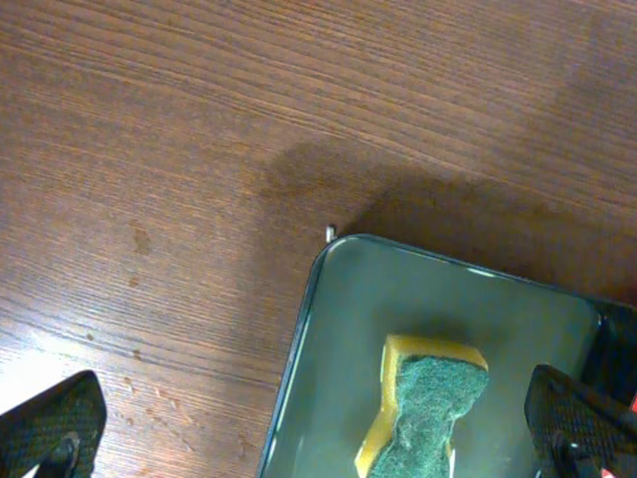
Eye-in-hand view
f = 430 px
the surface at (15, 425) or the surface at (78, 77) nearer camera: the surface at (15, 425)
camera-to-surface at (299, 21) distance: 9.3 inches
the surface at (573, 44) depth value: 9.4 inches
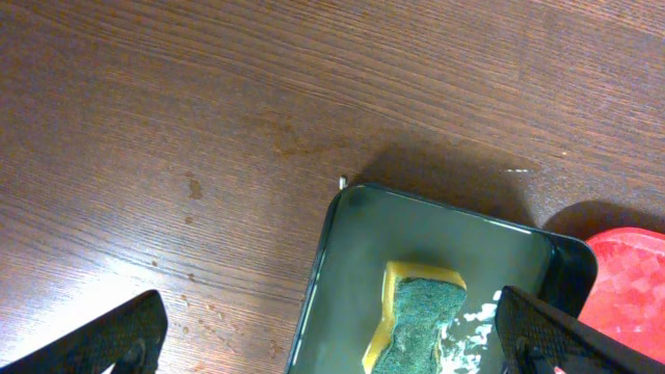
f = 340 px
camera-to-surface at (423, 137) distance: 9.9 inches
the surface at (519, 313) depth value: 3.3 inches
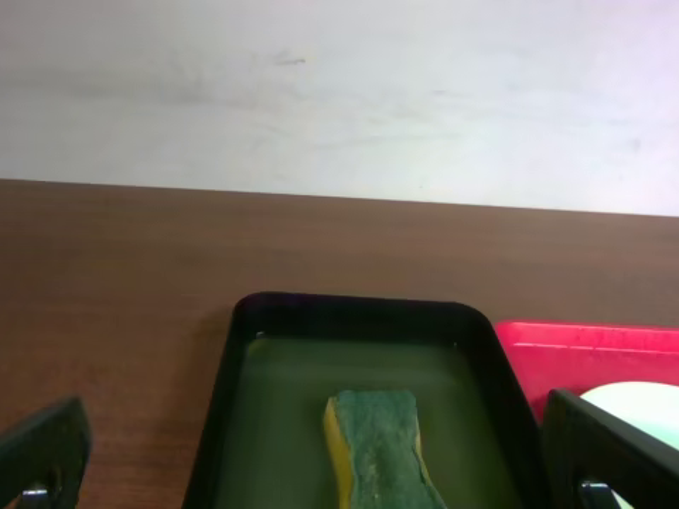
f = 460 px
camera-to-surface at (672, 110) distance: 22.9 inches
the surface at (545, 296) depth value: 17.9 inches
